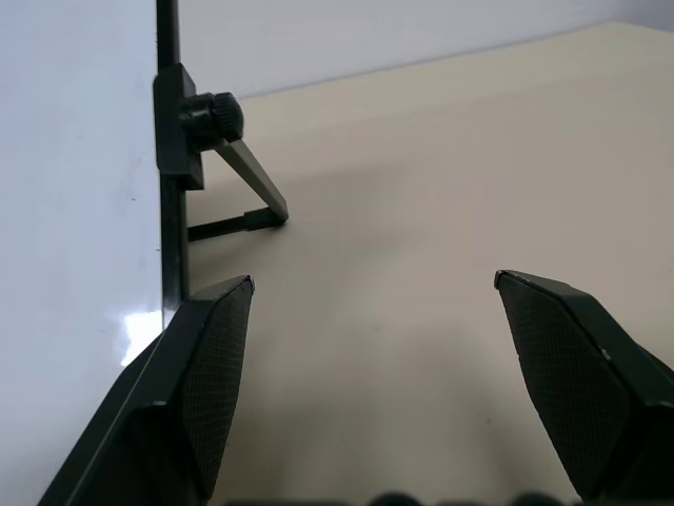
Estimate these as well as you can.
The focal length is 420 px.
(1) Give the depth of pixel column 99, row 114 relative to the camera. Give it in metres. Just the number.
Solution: 0.131
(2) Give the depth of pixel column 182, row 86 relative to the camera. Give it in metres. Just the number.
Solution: 0.126
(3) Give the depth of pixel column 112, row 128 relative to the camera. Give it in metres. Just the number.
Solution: 0.129
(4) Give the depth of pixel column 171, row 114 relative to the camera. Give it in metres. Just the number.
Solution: 0.122
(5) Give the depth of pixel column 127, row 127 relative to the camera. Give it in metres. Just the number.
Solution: 0.129
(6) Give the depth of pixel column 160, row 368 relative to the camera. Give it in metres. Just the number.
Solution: 0.064
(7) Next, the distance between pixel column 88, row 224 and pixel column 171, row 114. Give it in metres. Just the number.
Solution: 0.039
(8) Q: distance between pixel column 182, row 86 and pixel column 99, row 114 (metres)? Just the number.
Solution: 0.030
